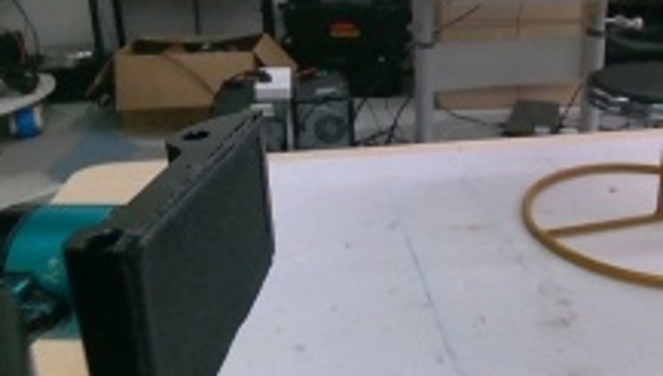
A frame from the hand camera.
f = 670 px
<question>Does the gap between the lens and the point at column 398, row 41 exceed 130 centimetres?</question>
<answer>yes</answer>
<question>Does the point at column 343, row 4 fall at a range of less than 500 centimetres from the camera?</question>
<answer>yes</answer>
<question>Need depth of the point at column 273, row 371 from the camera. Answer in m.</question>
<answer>0.280 metres</answer>
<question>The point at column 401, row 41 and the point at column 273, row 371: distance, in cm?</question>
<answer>254.3 centimetres</answer>
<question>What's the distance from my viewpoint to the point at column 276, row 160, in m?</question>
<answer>0.497 metres</answer>
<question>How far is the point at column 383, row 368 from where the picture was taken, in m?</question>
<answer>0.274 metres</answer>
